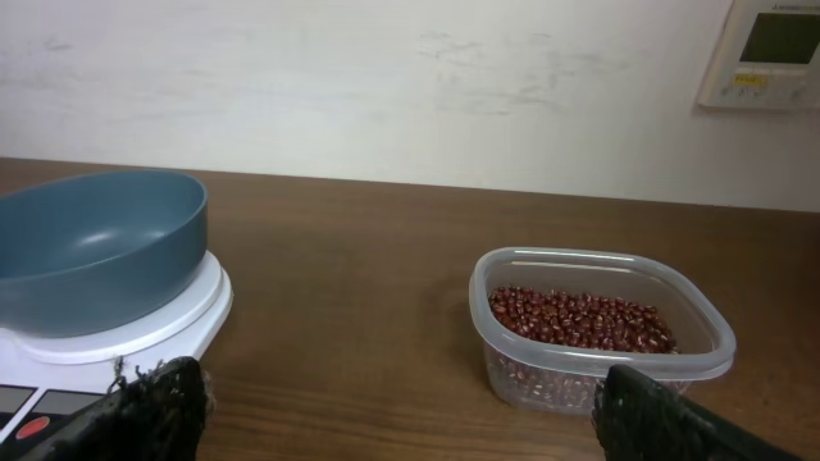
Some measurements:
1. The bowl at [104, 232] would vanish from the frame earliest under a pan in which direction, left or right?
Right.
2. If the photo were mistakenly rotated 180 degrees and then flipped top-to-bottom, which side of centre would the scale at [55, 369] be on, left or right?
Right.
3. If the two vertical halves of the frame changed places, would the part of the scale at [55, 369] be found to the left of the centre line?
No.
